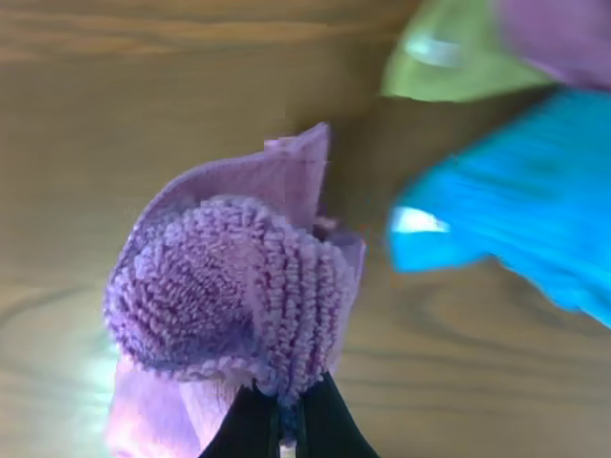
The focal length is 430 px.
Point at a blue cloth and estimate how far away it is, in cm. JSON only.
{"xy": [562, 198], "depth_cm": 27.6}
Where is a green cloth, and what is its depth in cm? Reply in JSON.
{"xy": [453, 64], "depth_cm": 29.1}
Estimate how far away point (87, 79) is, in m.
0.331
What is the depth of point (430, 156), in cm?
31.2
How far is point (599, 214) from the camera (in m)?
0.272
